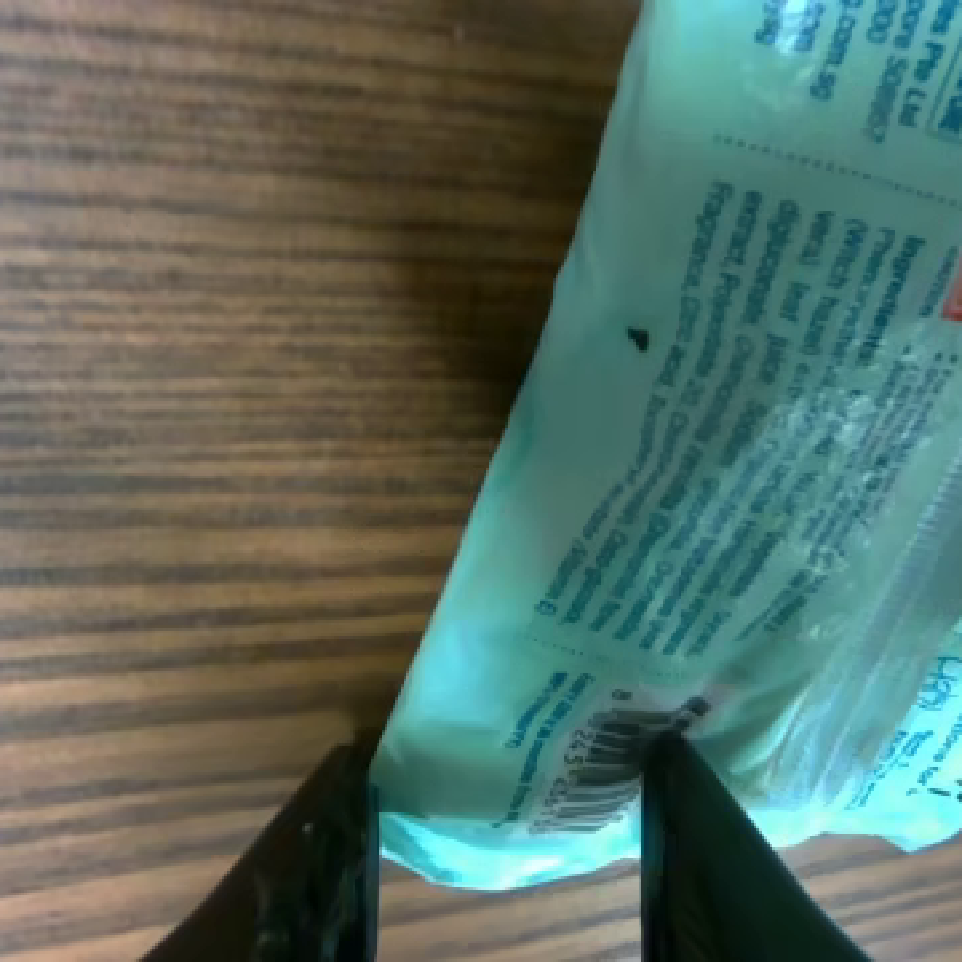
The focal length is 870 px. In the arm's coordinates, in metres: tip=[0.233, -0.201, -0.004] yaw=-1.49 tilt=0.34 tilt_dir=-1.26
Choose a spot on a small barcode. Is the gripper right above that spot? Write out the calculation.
Small barcode: at (591, 797)
Spot straight below the gripper: (500, 782)
Error right in the picture ≈ 0.011 m
Error up in the picture ≈ -0.005 m
Picture right, in the arm's axes = (cos(yaw), sin(yaw)) = (cos(-1.49), sin(-1.49)) = (0.081, -0.997)
Picture up, in the arm's axes = (-sin(yaw), cos(yaw)) = (0.997, 0.081)
Move = error right * picture right + error up * picture up = 0.011 * (0.081, -0.997) + (-0.005) * (0.997, 0.081) = (-0.004, -0.011) m
Target = tip + move = (0.233, -0.201) + (-0.004, -0.011) = (0.229, -0.212) m
Length of the move = sqrt((-0.004)^2 + (-0.011)^2) = 0.012 m
Lined up (within 0.02 m)? 0.012 < 0.02, so yes
